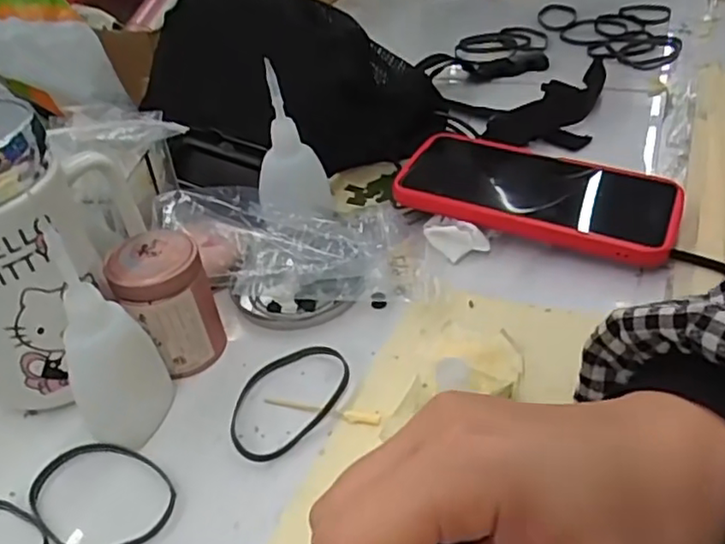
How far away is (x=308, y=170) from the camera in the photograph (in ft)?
1.379

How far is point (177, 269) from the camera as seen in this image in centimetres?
31.7

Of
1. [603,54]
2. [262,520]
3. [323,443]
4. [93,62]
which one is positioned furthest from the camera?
[603,54]

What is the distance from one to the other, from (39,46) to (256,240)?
9.06 inches

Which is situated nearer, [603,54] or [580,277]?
[580,277]

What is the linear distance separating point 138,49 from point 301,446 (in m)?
0.417

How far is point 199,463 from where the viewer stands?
304mm

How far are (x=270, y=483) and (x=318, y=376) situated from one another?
0.208 feet

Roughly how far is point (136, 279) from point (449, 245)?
0.180 m

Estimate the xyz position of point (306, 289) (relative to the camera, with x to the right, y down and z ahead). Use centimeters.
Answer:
(-3.2, 1.0, 37.9)

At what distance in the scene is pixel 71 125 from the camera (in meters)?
0.423

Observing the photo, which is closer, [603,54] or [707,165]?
[707,165]

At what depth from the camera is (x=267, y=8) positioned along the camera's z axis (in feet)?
1.535

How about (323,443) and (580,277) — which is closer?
(323,443)

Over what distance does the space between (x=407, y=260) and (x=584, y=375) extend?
0.521ft

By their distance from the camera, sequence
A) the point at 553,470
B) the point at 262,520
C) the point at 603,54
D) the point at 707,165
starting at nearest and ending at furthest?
the point at 553,470
the point at 262,520
the point at 707,165
the point at 603,54

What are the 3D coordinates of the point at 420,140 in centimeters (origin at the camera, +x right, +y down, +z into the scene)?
(4.1, -9.4, 46.8)

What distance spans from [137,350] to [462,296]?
0.563ft

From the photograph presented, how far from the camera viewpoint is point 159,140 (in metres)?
0.415

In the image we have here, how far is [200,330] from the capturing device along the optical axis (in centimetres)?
33.9

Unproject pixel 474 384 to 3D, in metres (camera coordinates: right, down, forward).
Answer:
(0.047, 0.047, 0.280)

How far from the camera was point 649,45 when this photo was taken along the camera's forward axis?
619mm

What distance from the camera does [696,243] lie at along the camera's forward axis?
377 millimetres
